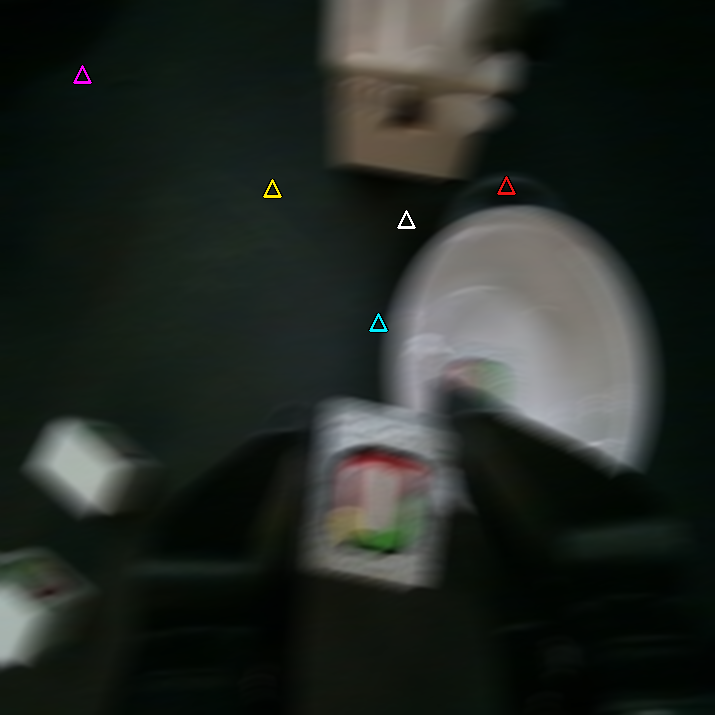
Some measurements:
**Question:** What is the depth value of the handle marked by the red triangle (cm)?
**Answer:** The handle marked by the red triangle lies at roughly 26.6 cm from the camera.

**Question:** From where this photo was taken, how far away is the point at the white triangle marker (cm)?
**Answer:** From where the picture was taken, the point at the white triangle marker is about 27.2 cm away.

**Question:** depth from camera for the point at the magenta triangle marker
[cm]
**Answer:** In this image, the depth of the point at the magenta triangle marker is roughly 28.7 cm.

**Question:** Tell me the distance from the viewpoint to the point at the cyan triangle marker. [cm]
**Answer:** The camera depth at the point at the cyan triangle marker is 26.2 cm.

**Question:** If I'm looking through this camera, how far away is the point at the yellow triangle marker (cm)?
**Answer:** The camera is separated from the point at the yellow triangle marker by 27.5 cm.

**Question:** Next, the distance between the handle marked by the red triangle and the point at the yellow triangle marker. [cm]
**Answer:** distance from the handle marked by the red triangle to the point at the yellow triangle marker is roughly 14.5 cm

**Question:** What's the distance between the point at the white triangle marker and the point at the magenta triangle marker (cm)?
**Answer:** As the crow flies, the point at the white triangle marker to the point at the magenta triangle marker is 22.6 cm.

